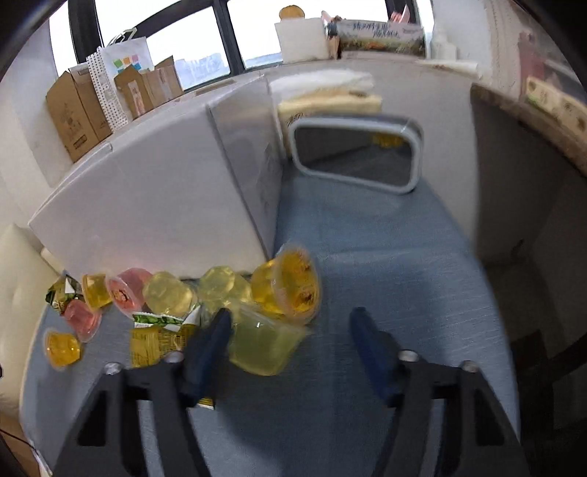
In the depth comparison of pixel 341,299 and pixel 276,93, the closer one is pixel 341,299.
The camera is separated from pixel 305,193 by 22.4 cm.
Of the two, pixel 313,350 and pixel 384,190, the one nearest the camera is pixel 313,350.
The estimated depth of pixel 225,165 from the camera is 10.1 cm.
Pixel 363,166 is at a depth of 20.2 cm.
The distance of pixel 313,350 from pixel 363,166 is about 17.3 cm.
Pixel 276,93 and pixel 305,193 are 13.7 cm apart.
